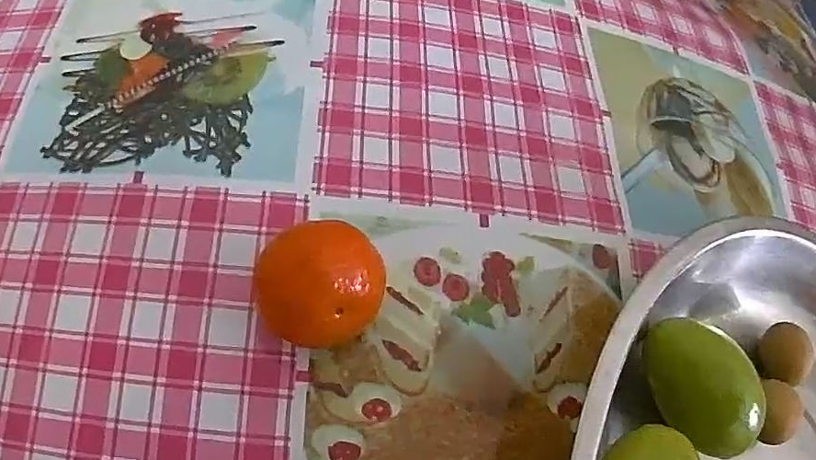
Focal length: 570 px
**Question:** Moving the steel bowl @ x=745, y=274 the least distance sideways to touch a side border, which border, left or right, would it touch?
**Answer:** right

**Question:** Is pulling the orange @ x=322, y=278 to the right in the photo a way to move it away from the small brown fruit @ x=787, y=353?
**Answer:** no

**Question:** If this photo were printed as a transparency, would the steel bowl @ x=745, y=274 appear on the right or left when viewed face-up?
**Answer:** right

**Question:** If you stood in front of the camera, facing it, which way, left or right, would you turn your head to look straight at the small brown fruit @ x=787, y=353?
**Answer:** left

